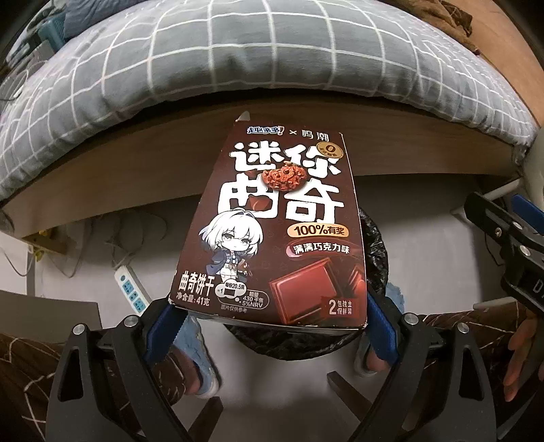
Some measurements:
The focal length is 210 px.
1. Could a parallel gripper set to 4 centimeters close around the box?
Nope.
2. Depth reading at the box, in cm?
9.6 centimeters.
